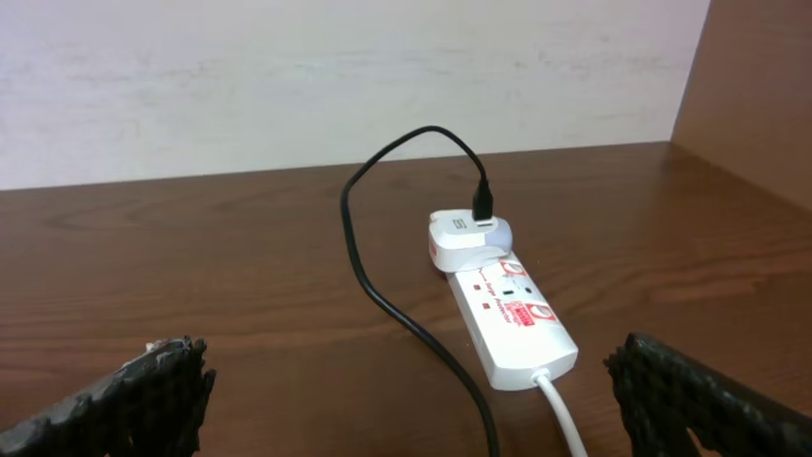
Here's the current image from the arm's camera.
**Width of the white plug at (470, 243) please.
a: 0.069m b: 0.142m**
a

